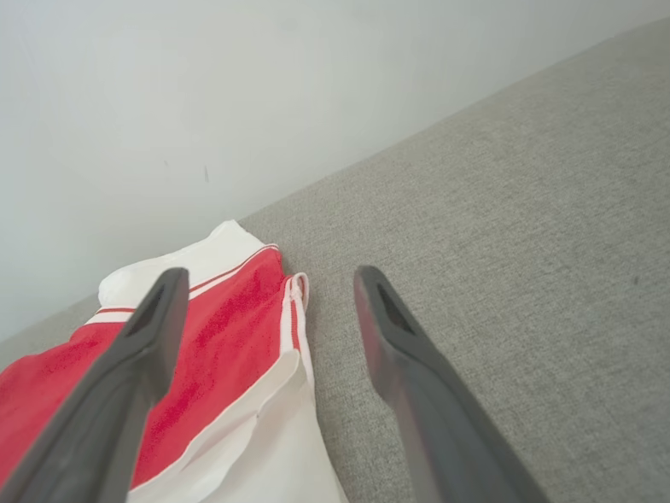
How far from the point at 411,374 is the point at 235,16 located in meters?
0.399

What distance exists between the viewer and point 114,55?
0.379m

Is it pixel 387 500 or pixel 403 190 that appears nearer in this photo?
pixel 387 500

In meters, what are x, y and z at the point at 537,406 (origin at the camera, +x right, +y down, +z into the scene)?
(0.065, 0.050, 0.145)

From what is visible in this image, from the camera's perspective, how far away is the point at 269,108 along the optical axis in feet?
1.419

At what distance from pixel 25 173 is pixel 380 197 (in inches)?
16.35

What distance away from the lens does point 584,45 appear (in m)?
0.440

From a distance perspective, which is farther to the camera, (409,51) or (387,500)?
(409,51)

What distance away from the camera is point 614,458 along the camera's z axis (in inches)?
5.00

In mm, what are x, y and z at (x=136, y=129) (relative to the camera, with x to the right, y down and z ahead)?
(-212, -130, 423)

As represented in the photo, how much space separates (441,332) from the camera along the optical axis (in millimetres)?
177

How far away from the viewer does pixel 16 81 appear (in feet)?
1.233

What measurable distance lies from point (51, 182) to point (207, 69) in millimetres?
228

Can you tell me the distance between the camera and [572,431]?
0.444 feet

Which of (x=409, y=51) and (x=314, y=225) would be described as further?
(x=409, y=51)

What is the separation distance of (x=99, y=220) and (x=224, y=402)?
1.306 feet

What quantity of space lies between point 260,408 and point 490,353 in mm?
87

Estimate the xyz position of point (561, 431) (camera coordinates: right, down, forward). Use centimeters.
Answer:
(6.8, 5.5, 13.6)

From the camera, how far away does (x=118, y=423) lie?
6.9 cm

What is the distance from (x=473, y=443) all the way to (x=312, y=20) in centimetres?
40.9

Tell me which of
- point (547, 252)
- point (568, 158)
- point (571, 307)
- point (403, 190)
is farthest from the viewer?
point (403, 190)

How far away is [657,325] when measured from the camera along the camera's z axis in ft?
0.487

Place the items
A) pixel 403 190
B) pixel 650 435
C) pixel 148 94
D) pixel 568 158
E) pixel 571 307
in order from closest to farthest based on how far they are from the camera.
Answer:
1. pixel 650 435
2. pixel 571 307
3. pixel 568 158
4. pixel 403 190
5. pixel 148 94
